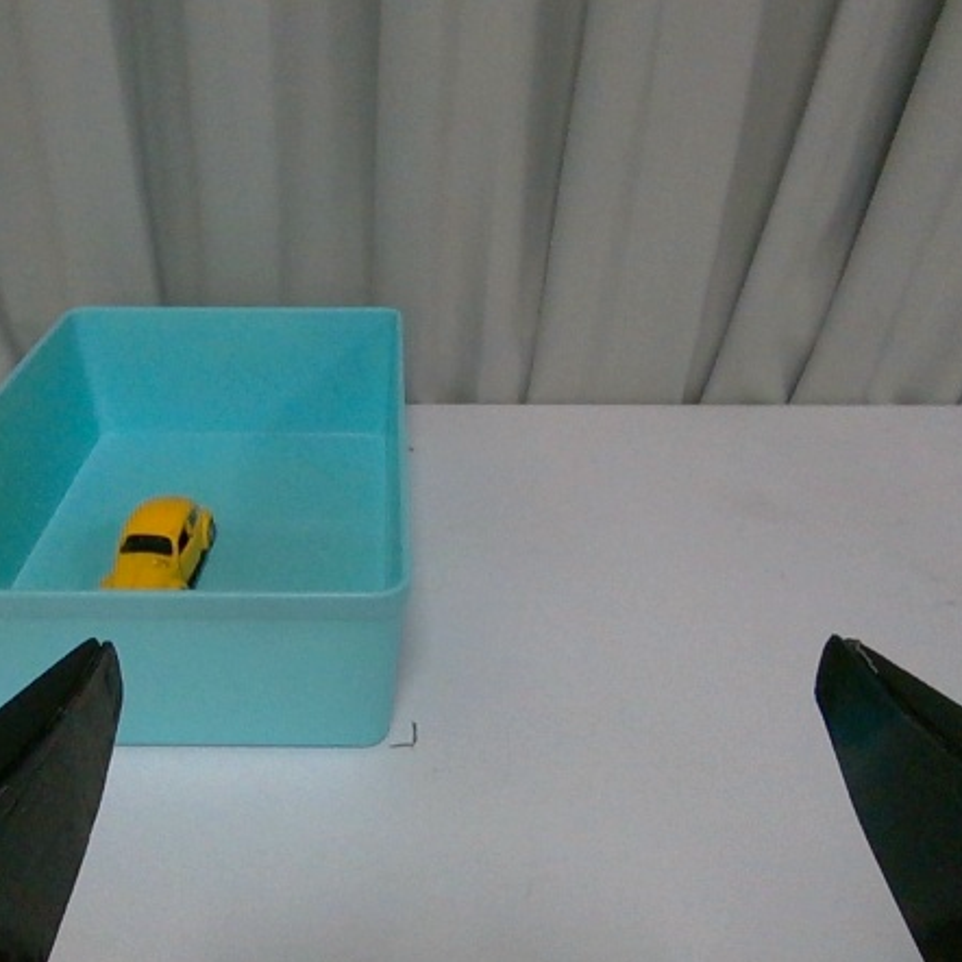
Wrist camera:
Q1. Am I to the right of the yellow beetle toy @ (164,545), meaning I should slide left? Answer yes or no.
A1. Yes

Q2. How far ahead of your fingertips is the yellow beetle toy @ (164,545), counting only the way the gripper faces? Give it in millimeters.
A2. 306 mm.

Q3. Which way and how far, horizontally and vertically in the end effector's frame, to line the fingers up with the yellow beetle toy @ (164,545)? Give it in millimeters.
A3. Left: 123 mm; down: 203 mm.

